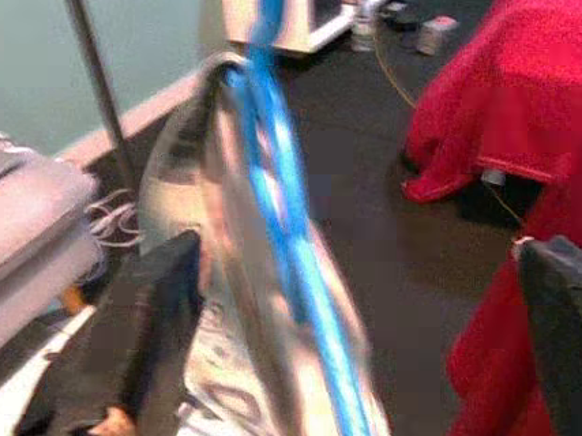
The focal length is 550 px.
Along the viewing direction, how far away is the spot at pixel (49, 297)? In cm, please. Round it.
~107 centimeters.
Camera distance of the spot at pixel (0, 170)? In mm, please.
~998 millimeters.
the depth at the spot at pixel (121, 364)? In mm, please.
~74 millimeters.
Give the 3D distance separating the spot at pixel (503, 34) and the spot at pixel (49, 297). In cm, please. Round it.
~106 centimeters.
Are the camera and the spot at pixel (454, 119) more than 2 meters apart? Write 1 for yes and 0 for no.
0
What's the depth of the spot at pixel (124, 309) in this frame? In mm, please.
~82 millimeters.
